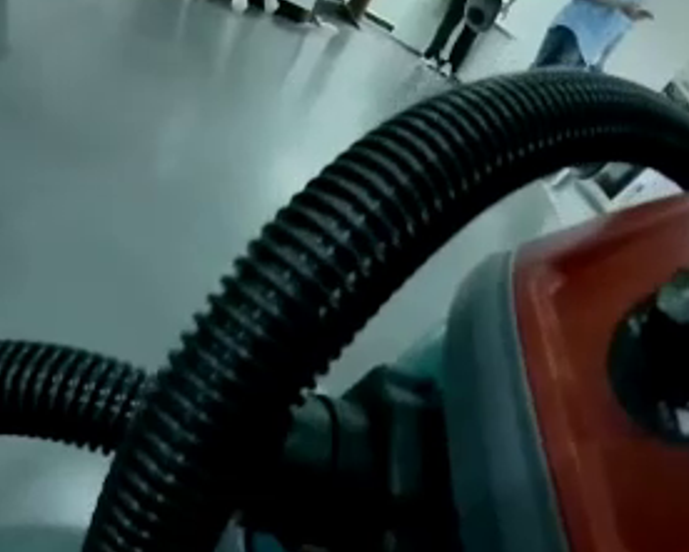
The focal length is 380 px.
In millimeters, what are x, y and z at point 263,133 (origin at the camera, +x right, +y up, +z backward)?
(-182, 350, -926)

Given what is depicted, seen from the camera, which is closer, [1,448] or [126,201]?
[1,448]

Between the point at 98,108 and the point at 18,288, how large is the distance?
515 millimetres

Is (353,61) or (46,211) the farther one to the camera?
(353,61)

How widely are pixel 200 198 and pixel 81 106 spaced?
1.224 feet

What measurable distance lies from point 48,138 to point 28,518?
648mm

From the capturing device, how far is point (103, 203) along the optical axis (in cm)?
52.4

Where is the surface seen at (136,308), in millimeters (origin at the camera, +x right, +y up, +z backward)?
(-258, -29, -429)

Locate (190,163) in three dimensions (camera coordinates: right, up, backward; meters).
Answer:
(-0.278, 0.226, -0.699)

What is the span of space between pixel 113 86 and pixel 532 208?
1789 mm

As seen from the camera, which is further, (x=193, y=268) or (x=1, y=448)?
(x=193, y=268)

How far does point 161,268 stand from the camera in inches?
19.37

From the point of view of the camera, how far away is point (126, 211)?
53.6 cm

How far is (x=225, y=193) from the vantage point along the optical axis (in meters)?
0.684

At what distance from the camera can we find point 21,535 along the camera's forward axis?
0.638 feet

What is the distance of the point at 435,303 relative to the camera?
0.786 meters

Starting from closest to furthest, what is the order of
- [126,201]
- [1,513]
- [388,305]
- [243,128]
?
1. [1,513]
2. [126,201]
3. [388,305]
4. [243,128]

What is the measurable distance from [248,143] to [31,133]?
0.446 metres

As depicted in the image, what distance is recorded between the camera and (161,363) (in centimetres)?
39.4

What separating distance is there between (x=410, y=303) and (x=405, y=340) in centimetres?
10.5

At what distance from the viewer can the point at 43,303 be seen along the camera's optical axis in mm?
366

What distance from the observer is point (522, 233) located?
148.1cm

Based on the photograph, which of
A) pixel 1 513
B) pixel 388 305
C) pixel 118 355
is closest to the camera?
pixel 1 513
